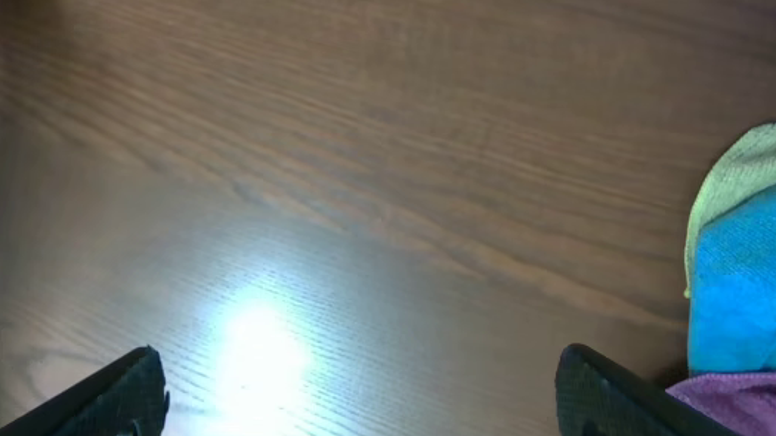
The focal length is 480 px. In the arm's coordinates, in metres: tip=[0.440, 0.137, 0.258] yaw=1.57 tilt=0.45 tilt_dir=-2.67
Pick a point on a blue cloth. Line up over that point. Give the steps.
Blue cloth: pixel (760, 312)
Going straight down, the gripper lands at: (431, 245)
Error right in the picture ≈ 0.190 m
Error up in the picture ≈ -0.029 m
Picture right, in the arm's axes = (cos(yaw), sin(yaw)) = (cos(1.57), sin(1.57)) = (0.001, 1.000)
Picture up, in the arm's axes = (-sin(yaw), cos(yaw)) = (-1.000, 0.001)
Move = error right · picture right + error up · picture up = 0.190 · (0.001, 1.000) + (-0.029) · (-1.000, 0.001) = (0.029, 0.190) m
New position = tip + move = (0.440, 0.137) + (0.029, 0.190) = (0.469, 0.327) m
Distance to move = √(0.029² + 0.190²) = 0.192 m
Lined up before moving (within 0.02 m)? 0.192 ≥ 0.02, so no
